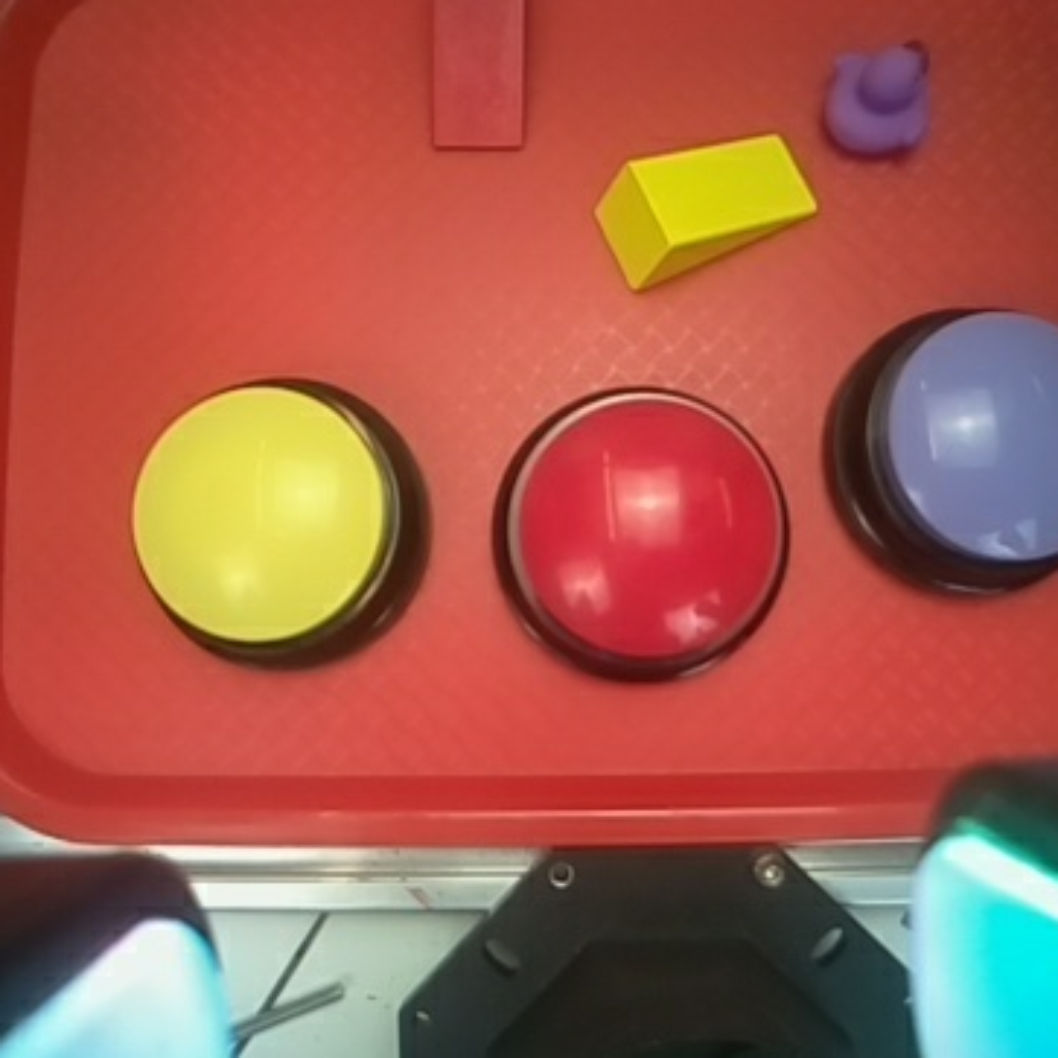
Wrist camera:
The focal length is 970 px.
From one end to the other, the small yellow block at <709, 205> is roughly 6.4 cm.
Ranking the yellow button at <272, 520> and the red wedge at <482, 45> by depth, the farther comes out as the red wedge.
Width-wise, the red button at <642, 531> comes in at 8.0 cm.
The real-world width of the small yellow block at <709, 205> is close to 3.2 cm.
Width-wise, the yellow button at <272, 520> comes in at 7.1 cm.
